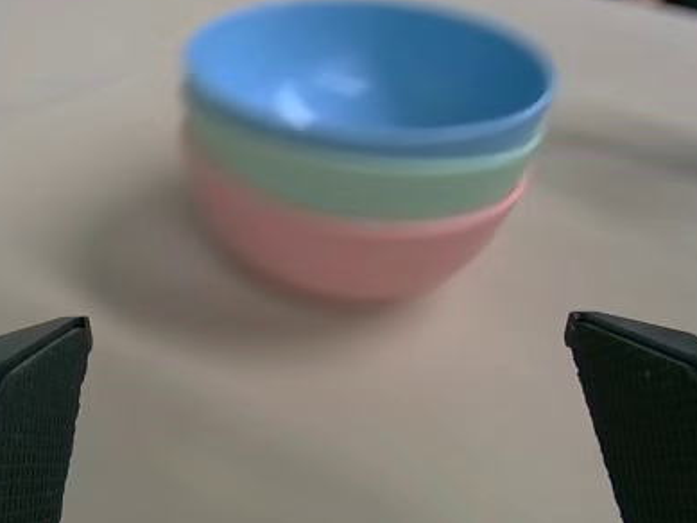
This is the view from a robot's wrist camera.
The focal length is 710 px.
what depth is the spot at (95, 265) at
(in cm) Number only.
24.6
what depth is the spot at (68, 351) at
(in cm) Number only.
8.9
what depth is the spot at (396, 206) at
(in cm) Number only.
21.8
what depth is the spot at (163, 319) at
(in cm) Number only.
22.7
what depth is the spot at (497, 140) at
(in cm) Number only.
22.2
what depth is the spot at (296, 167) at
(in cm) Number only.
21.4
